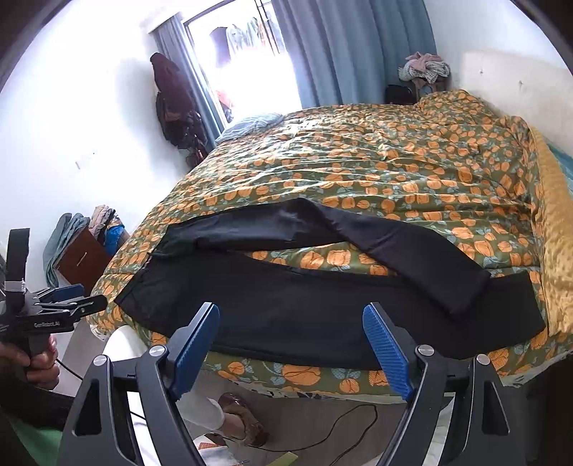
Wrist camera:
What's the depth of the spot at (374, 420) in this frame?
49.8 centimetres, roughly.

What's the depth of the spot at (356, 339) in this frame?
28.6 centimetres, roughly.

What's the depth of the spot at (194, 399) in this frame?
42.0 centimetres, roughly.

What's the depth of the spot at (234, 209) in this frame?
63.9 centimetres, roughly.

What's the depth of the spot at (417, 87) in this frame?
152.1 centimetres, roughly.

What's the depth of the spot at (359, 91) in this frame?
178.7 centimetres, roughly.

